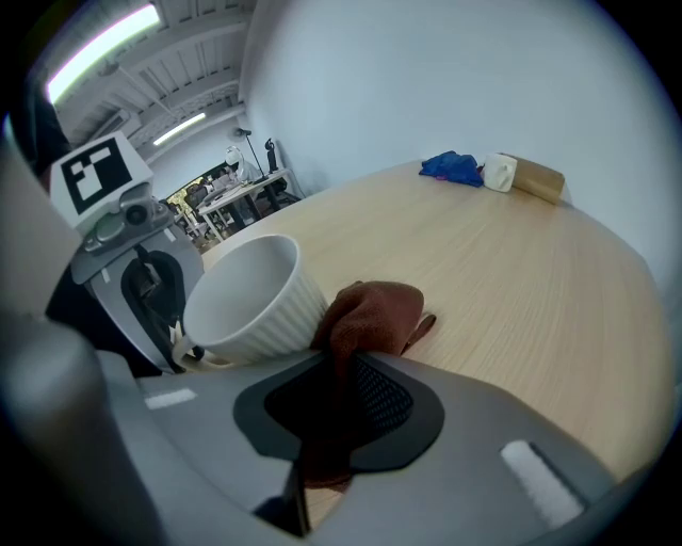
Question: Please tell me the depth of the white ceramic mug at x=249, y=304 as seen from the camera.
Answer: 12 centimeters

Question: Measure how far point x=326, y=182 and point x=358, y=199 are from each other.
Answer: 145 centimeters

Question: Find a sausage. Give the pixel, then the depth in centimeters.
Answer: I don't see a sausage.

Question: Given point x=386, y=260 and point x=472, y=145, return the one farther from the camera.
Answer: point x=472, y=145

